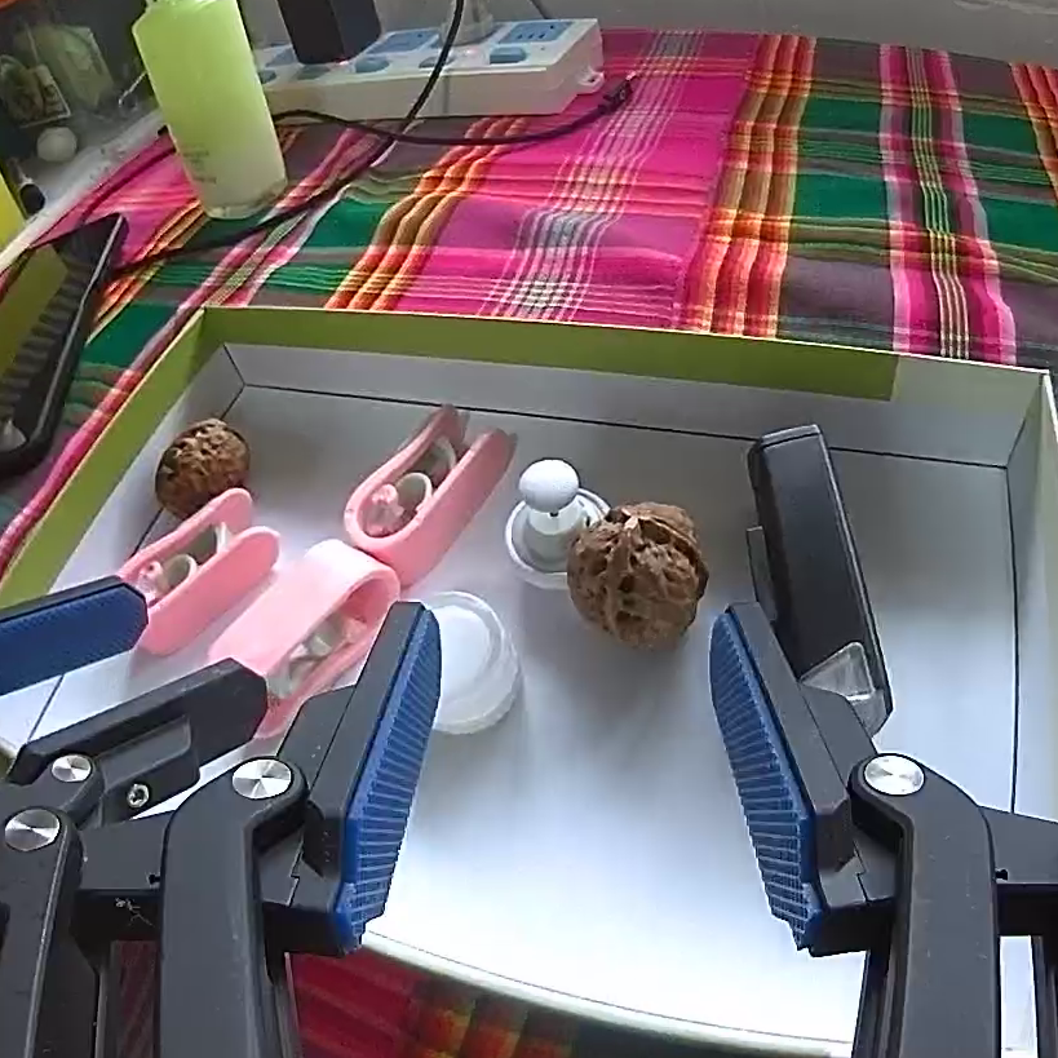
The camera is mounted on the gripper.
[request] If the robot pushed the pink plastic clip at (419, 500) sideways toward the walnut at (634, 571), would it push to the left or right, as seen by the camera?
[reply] Right
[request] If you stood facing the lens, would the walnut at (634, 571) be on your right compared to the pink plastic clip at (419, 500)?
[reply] No
